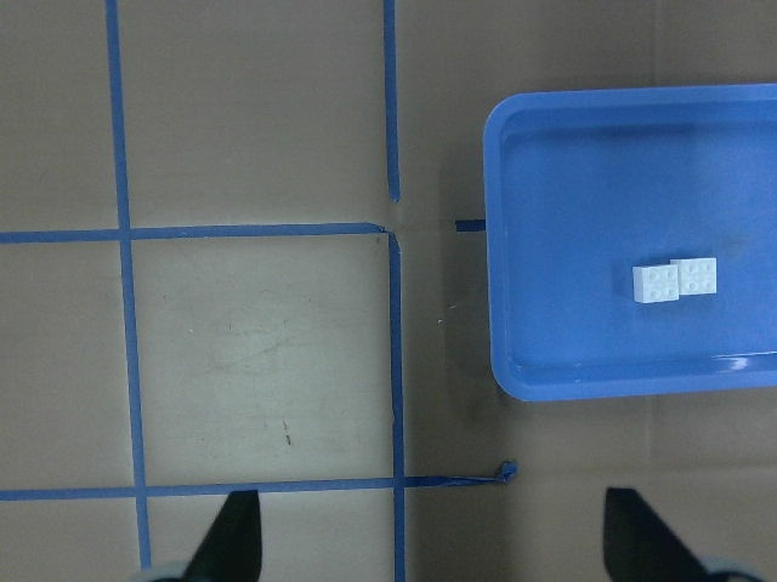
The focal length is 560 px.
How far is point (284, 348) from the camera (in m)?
0.516
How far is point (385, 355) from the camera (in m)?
0.520
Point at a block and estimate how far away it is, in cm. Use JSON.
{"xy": [657, 284], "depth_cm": 50.0}
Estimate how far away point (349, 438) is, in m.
0.526
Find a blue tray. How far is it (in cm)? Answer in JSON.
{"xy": [608, 182], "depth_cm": 51.1}
